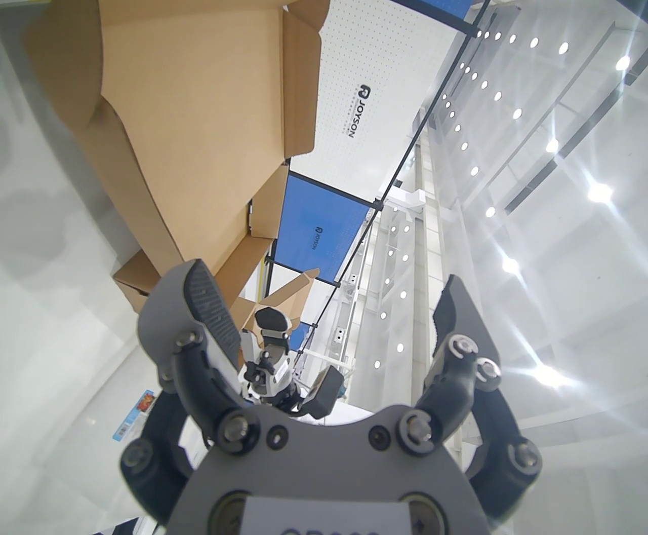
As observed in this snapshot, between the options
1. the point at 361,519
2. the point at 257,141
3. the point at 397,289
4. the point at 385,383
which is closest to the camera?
the point at 361,519

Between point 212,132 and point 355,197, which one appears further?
point 355,197

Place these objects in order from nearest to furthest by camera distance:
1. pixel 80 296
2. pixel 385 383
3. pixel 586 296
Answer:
pixel 80 296 < pixel 586 296 < pixel 385 383

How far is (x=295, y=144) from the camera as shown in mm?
388

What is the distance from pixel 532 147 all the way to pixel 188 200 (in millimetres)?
5668

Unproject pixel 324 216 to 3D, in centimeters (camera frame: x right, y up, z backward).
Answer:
(-1.9, 57.5, -266.4)

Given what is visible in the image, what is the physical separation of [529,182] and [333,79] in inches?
158.56

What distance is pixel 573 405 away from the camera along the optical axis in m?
2.66

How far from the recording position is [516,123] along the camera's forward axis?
435.9cm

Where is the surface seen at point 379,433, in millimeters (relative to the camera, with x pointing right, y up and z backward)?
(14, -43, -62)

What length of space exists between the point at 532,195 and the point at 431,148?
3735mm

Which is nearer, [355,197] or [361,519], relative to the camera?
[361,519]

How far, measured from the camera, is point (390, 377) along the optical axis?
5.01 meters

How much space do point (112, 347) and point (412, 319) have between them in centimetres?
543.4

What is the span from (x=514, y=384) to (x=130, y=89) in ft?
15.88

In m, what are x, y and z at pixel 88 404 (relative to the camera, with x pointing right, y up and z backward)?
(-0.292, -0.167, -0.275)

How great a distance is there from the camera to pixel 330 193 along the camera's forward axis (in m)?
2.46

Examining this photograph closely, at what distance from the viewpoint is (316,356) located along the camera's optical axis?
18.199 ft

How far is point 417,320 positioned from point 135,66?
5610 mm

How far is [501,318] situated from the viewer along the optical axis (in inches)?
155.79

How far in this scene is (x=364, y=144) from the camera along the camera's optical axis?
206.9 cm

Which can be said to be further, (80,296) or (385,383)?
(385,383)

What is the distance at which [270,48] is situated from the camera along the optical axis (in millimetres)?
271
